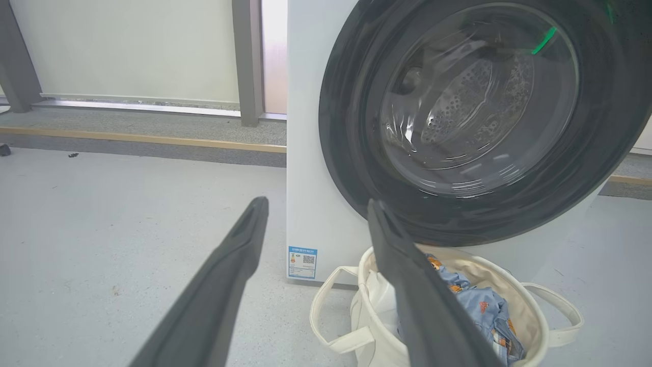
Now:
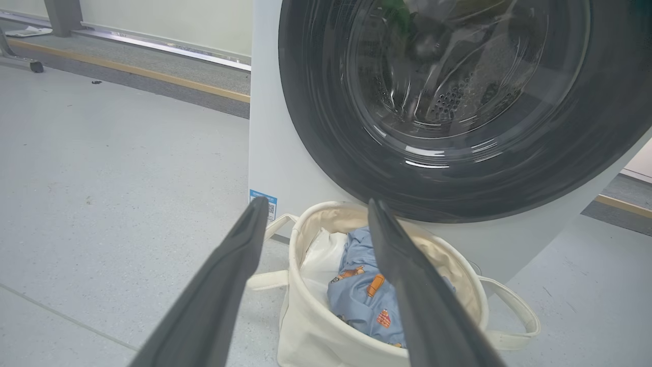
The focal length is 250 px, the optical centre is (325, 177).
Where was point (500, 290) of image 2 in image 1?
[540, 290]
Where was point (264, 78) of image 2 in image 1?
[300, 148]
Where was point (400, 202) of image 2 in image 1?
[441, 234]
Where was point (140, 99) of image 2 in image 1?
[126, 165]
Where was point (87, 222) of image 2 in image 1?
[123, 317]
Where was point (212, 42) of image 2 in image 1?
[188, 93]
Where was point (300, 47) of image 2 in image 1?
[339, 120]
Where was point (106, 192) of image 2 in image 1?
[130, 279]
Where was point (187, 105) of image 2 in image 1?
[176, 162]
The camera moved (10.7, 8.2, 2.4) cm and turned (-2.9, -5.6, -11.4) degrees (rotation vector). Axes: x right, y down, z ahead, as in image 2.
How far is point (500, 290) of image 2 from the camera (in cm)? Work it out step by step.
In image 1: (540, 290)
Lens distortion: too large to triangulate
Depth ≈ 39.5 cm
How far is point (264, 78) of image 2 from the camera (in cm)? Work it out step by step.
In image 1: (300, 148)
Lens distortion: small
Without the rotation = (300, 148) rotated by (2.9, 5.6, 11.4) degrees = (332, 133)
Disparity in x = 332 - 264 = 68 px
Pixels from centre = 332 - 325 = 7 px
Depth = (focal length * move right - pixels from centre * move ahead) / disparity = (250 * 10.7 - 7 * 2.4) / 68 = (2675 - 16.8) / 68 = 2658.2 / 68 = 39.1 cm
